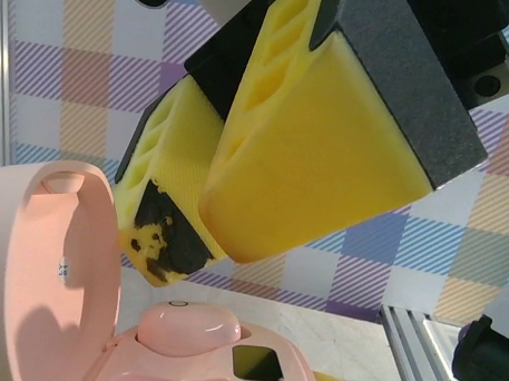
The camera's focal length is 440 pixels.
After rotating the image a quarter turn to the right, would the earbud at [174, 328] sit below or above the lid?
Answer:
below
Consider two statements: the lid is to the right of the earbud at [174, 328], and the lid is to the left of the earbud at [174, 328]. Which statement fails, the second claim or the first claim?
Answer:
the first claim
